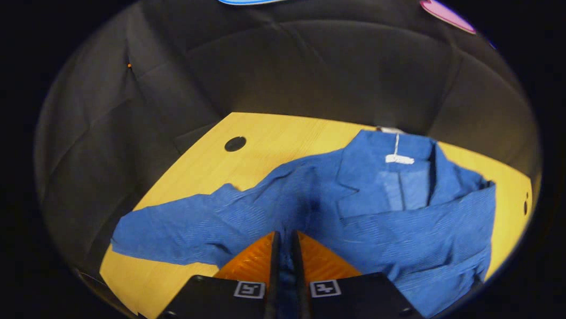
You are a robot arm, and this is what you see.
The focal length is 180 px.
[request] Could you estimate how far the surface at <147, 198> is from the camera? No need to be exact. Say it as you would aloud.
[reply] Twenty-eight centimetres.
[request] Which is farther out, the surface at <368, 154> or the jacket at <365, 200>?
[reply] The surface at <368, 154>.
[request] If I'm looking through this camera, how far away is the table at <258, 141>? No need to be exact. Say it as you would aloud.
[reply] Thirty-six centimetres.
[request] What's the distance to the surface at <316, 166> from the camera position? No need to be exact. Say it as you would aloud.
[reply] Twenty-seven centimetres.
[request] Which is at less depth: the surface at <323, 224> or the surface at <237, 177>?
[reply] The surface at <323, 224>.
